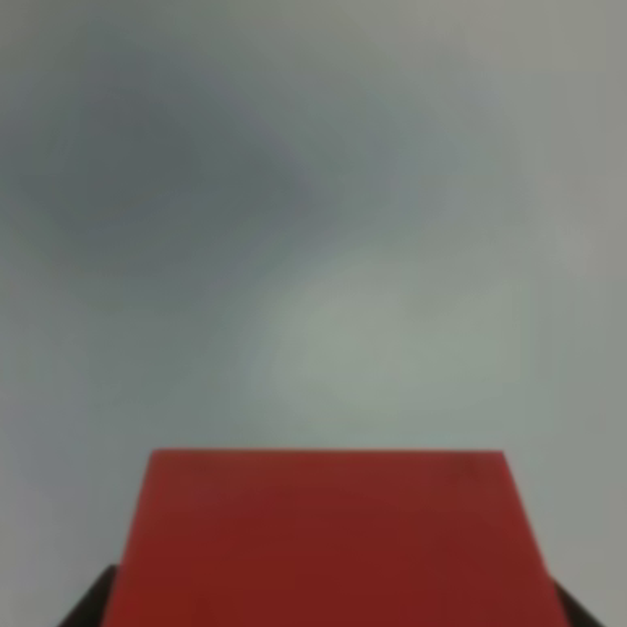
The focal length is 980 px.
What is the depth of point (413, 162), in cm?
25.6
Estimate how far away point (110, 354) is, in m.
0.26
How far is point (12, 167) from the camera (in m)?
0.25
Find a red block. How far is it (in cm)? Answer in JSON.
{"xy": [362, 598], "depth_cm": 9.2}
